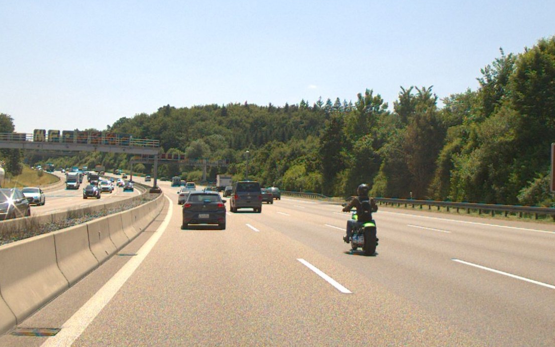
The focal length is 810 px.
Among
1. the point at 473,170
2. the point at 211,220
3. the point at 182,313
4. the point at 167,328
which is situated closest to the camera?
the point at 167,328

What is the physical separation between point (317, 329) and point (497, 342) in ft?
6.18

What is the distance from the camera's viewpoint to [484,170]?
6647 centimetres

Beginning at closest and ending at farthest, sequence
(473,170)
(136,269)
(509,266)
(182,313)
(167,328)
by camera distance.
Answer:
(167,328) → (182,313) → (136,269) → (509,266) → (473,170)

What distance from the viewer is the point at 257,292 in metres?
12.0

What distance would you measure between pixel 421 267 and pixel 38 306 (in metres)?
8.65

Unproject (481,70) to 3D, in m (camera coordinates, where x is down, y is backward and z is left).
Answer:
(-9.47, -80.20, -19.71)

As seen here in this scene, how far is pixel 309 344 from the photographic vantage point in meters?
8.02

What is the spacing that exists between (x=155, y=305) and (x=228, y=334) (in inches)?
88.0

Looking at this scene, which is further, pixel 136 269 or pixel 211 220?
pixel 211 220

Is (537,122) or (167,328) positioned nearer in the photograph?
(167,328)

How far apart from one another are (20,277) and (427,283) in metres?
6.79

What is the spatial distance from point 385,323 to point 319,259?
326 inches

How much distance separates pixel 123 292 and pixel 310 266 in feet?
17.4

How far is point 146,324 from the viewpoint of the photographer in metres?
9.03

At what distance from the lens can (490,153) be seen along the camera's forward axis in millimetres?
62701

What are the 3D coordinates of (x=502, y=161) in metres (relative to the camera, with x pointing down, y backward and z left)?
(-0.81, -62.67, -16.99)

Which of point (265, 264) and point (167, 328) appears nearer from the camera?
point (167, 328)

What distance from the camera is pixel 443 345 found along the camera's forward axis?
805 cm

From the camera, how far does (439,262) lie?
17.4 m

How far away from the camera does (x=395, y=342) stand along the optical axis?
27.1ft

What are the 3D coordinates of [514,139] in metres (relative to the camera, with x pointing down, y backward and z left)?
(-2.34, -59.30, -16.96)

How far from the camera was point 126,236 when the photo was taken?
22.0 metres
